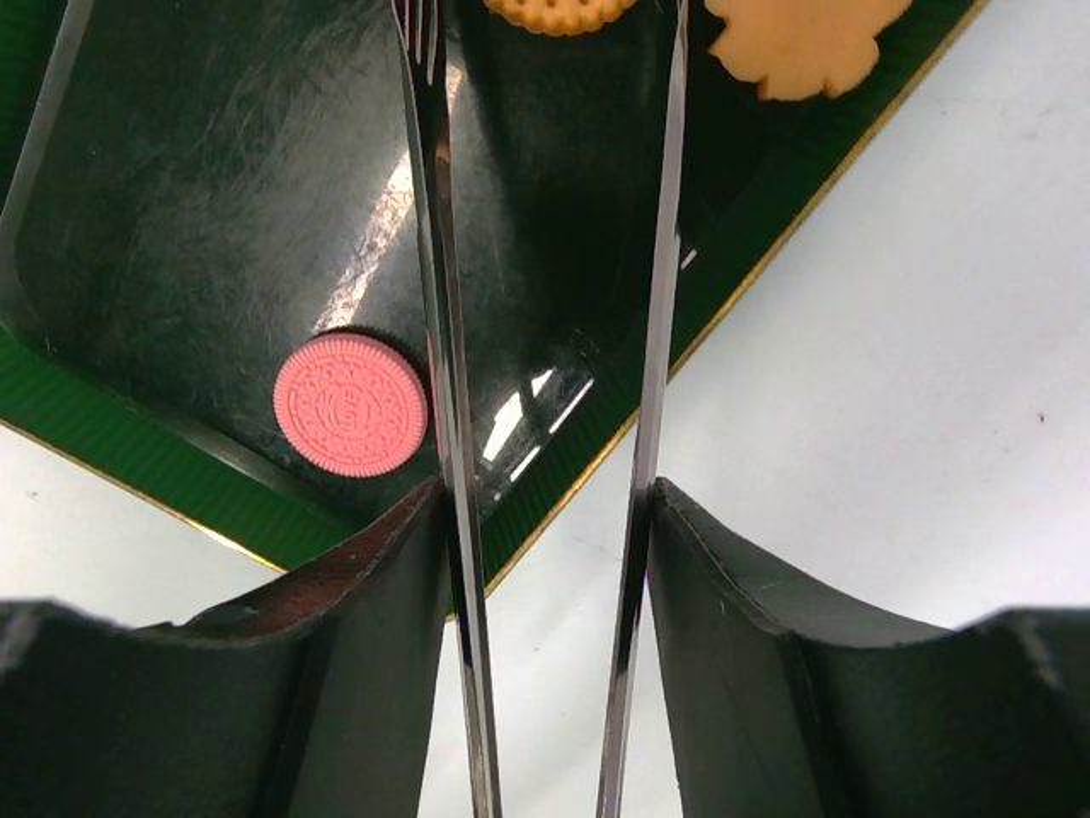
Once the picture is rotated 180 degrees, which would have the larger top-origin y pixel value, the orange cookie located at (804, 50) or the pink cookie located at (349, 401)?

the orange cookie

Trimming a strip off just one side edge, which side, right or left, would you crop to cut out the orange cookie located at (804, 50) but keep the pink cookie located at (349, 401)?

right

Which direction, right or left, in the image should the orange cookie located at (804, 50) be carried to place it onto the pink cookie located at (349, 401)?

left

